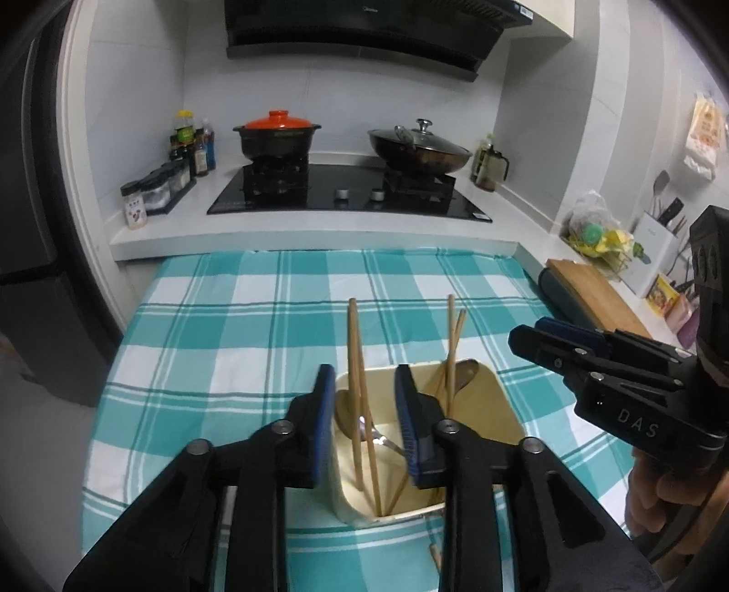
Depth estimate for the spot at pixel (413, 99), please. Roughly is fine. Answer in a sentence. As far as I can tell, the spot at pixel (413, 99) is 85 cm from the camera.
What depth would a depth sensor at the camera report for the spot at pixel (323, 277)? Roughly is fine. Answer in a sentence. The spot at pixel (323, 277) is at a depth of 52 cm.
Seen from the camera, which is farther off, the spot at pixel (579, 211) or the spot at pixel (439, 383)? Answer in a sentence. In terms of distance to the camera, between the spot at pixel (579, 211) and the spot at pixel (439, 383) the larger belongs to the spot at pixel (579, 211).
what is distance between the spot at pixel (579, 211) and the spot at pixel (323, 277)
Roughly is fine. Answer in a sentence. A straight line from the spot at pixel (579, 211) to the spot at pixel (323, 277) would be 81 cm long.
Does the spot at pixel (547, 394) appear deeper in the image than the spot at pixel (212, 107)? (yes/no) no
Checking: how far is the spot at pixel (385, 138) from my camera right now? Roughly is fine. Answer in a sentence. From the lens, the spot at pixel (385, 138) is about 66 cm away.
Please give distance of the spot at pixel (547, 394) from the spot at pixel (385, 138). Roughly is fine. Answer in a sentence. The estimated distance from the spot at pixel (385, 138) to the spot at pixel (547, 394) is 70 cm.
